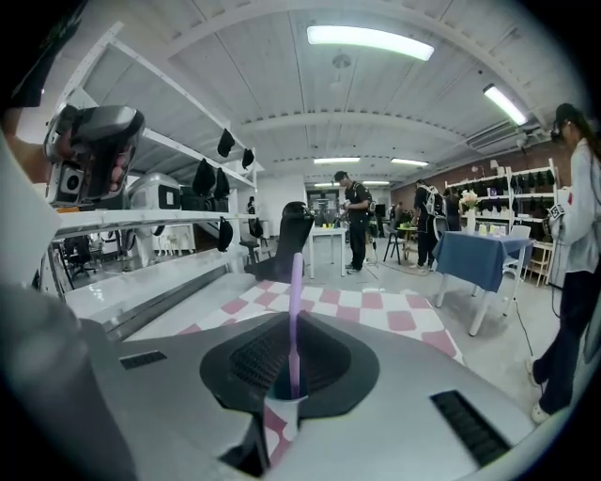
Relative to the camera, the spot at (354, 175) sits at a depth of 16 feet.
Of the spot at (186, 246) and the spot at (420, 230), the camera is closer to the spot at (420, 230).
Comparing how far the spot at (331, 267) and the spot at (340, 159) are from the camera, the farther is the spot at (340, 159).
